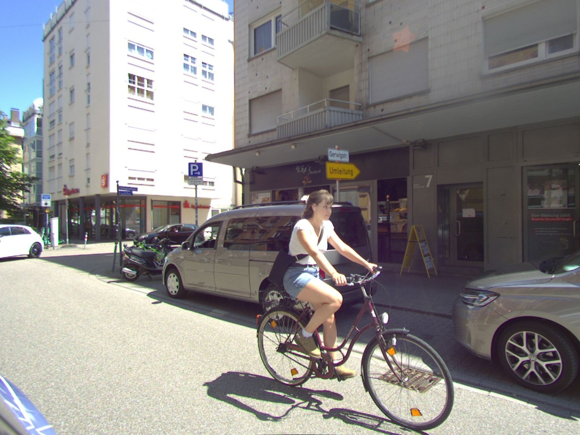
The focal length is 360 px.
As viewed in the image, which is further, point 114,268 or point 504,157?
point 114,268

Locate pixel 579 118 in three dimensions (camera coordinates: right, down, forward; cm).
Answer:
(582, -193, 708)

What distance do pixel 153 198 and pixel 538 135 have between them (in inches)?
996

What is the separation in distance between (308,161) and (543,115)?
6.56 metres

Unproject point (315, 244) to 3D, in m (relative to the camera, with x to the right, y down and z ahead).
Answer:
(0.24, 0.25, 3.38)

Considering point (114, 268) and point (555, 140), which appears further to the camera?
point (114, 268)

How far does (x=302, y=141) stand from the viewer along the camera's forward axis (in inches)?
385

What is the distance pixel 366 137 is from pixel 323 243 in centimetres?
661

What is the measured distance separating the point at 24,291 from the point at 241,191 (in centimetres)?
2568

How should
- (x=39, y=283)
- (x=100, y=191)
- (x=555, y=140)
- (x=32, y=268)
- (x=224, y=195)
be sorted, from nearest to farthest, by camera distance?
(x=555, y=140) < (x=39, y=283) < (x=32, y=268) < (x=100, y=191) < (x=224, y=195)

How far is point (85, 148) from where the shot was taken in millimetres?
26472

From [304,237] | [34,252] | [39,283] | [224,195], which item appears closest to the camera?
[304,237]

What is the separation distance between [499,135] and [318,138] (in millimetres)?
4296

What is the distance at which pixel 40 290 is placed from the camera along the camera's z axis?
8.37m

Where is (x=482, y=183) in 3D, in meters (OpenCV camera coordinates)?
(4.75, -0.82, 8.75)

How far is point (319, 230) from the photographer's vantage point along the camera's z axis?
3.25 m

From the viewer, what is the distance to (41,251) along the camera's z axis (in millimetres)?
15881

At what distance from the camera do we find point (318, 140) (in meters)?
9.69

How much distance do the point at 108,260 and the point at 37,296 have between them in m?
7.92

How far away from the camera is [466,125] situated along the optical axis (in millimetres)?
8177

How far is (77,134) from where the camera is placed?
27755mm

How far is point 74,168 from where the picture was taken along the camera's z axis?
92.8 ft

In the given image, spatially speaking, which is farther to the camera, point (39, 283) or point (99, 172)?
point (99, 172)
